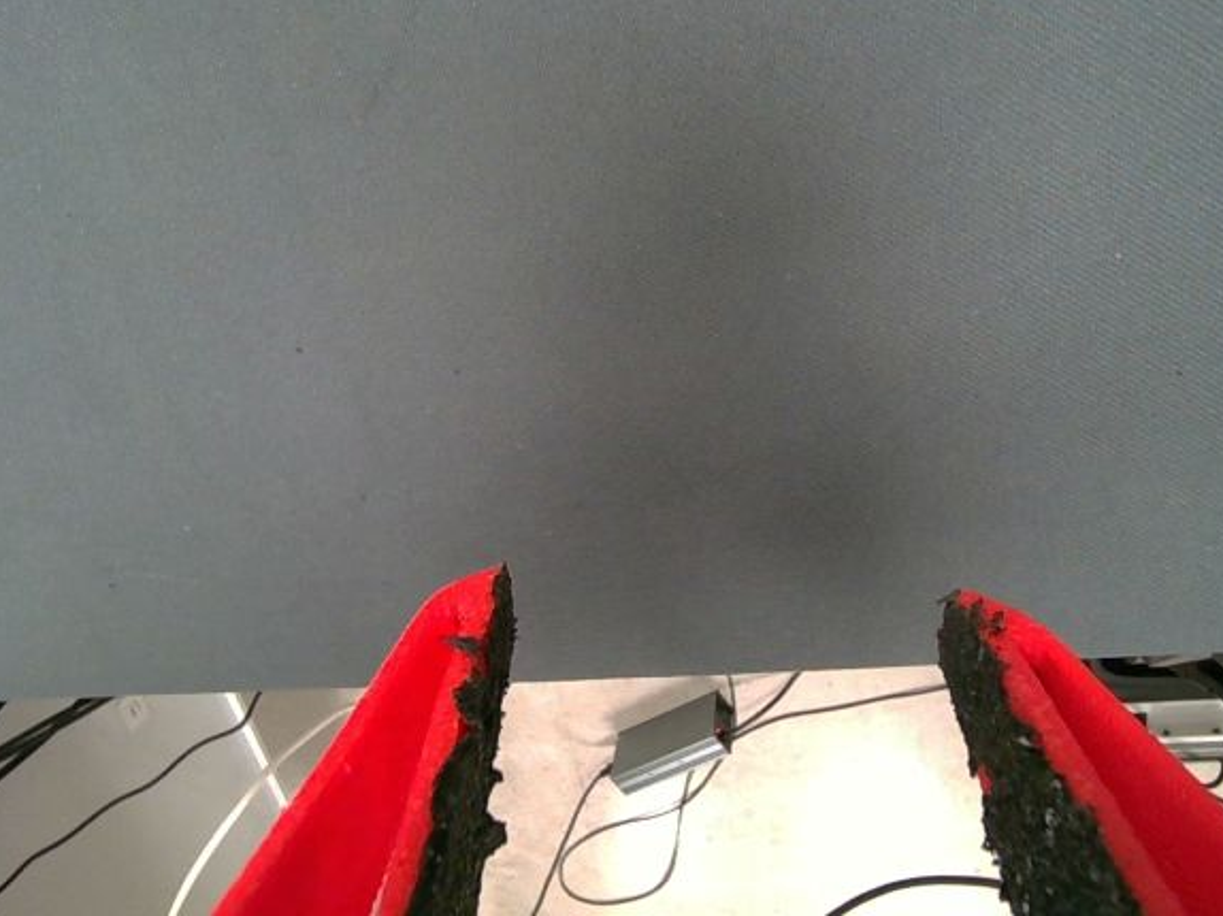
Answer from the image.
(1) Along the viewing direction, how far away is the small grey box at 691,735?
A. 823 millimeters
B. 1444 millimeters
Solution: B. 1444 millimeters
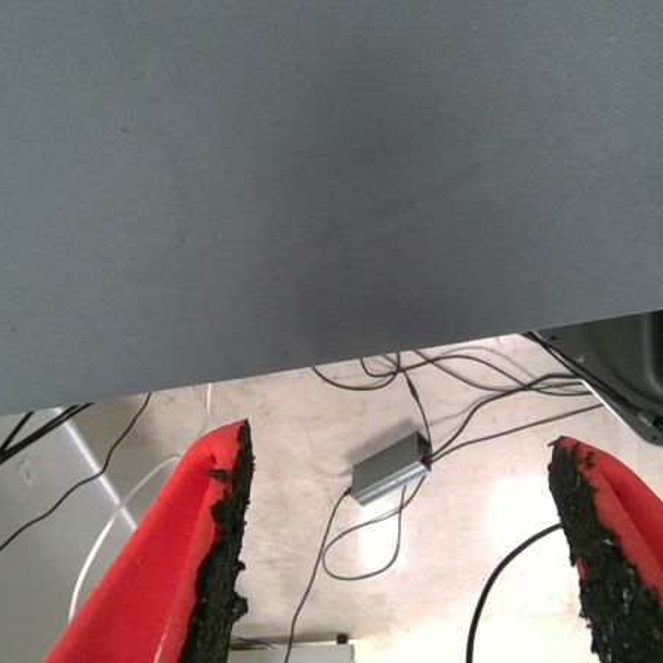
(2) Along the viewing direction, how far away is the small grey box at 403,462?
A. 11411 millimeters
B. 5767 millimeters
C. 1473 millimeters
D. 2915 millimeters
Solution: C. 1473 millimeters
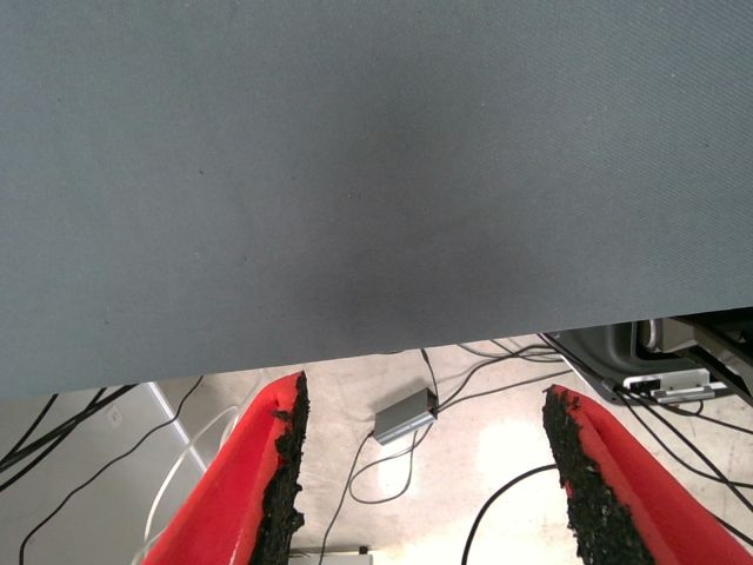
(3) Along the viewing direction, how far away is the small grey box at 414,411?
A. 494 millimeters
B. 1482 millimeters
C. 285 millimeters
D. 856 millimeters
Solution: B. 1482 millimeters
